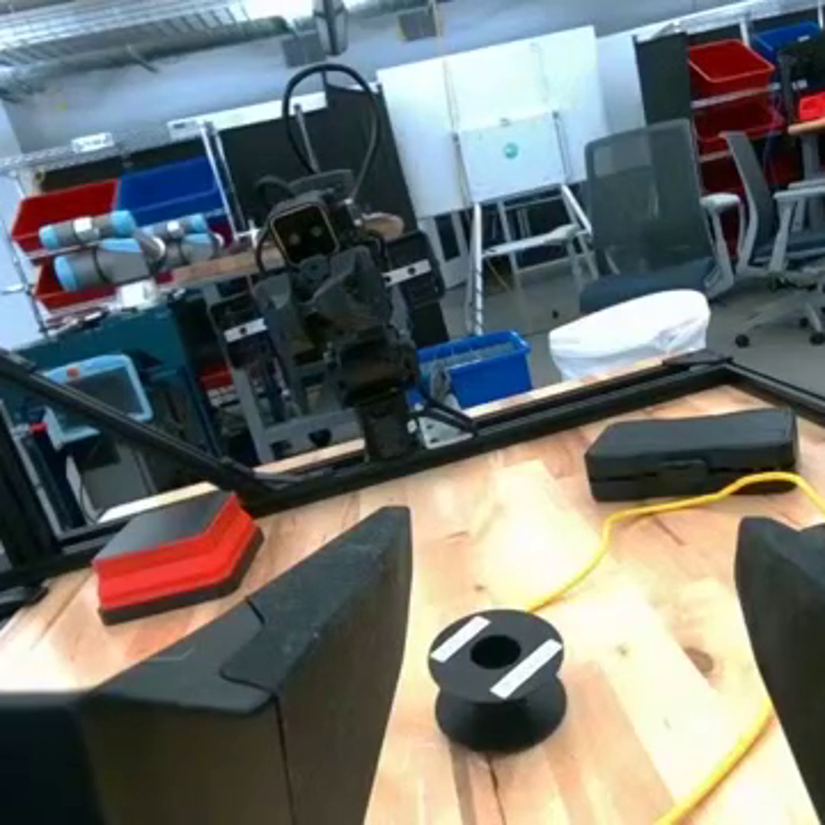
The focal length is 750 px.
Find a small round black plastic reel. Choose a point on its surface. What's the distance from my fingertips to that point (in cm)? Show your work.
Where the fingertips would meet: at (583, 543), depth ≈ 10.9 cm
Small round black plastic reel: at (498, 649), depth ≈ 37.9 cm
Ahead = object depth - fingertip depth = 37.9 - 10.9 = 27.0 cm
Right of the fingertips ≈ -1.7 cm
Down from the fingertips ≈ 10.0 cm
Total distance = √(ahead² + right² + down²) = √(27.0² + (-1.7)² + 10.0²) = 28.8 cm
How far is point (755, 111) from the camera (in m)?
4.29
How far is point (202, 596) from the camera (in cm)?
58.7
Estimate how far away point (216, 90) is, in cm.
486.8
